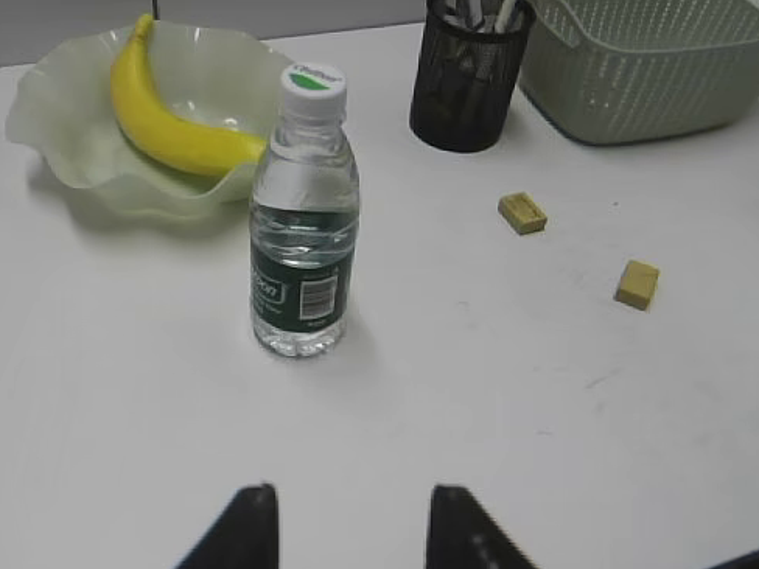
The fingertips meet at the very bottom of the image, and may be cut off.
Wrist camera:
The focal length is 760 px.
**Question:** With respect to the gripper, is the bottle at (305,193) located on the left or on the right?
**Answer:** Left.

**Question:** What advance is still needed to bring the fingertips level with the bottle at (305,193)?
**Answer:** ~28 centimeters.

